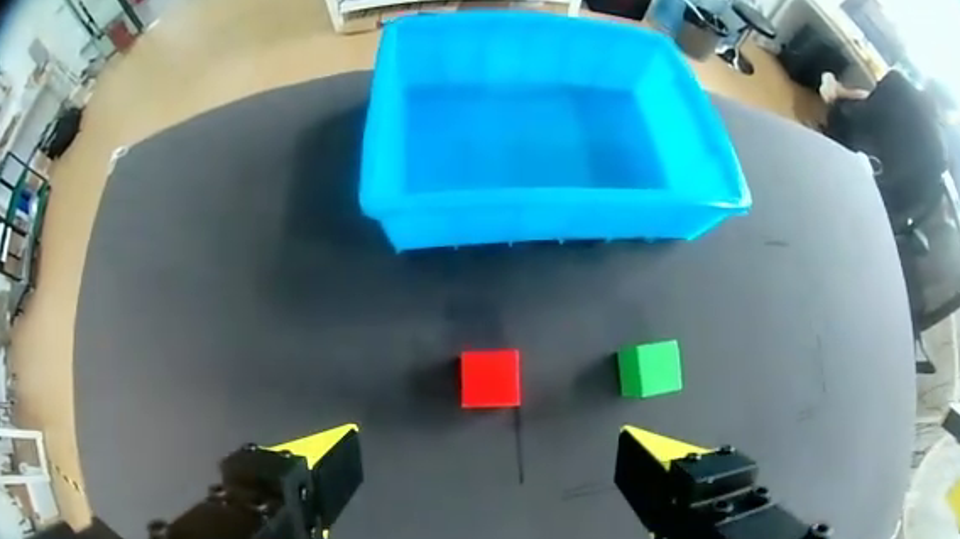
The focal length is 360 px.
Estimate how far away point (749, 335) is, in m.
0.22
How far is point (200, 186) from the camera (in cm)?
23.4
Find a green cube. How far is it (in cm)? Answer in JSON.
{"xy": [649, 370], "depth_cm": 18.5}
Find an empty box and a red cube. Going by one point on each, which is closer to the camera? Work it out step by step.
Empty box: pixel (548, 134), depth ≈ 24.8 cm
Red cube: pixel (489, 379), depth ≈ 18.3 cm
Comparison: 18.3 < 24.8
Answer: red cube
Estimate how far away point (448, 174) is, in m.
0.23
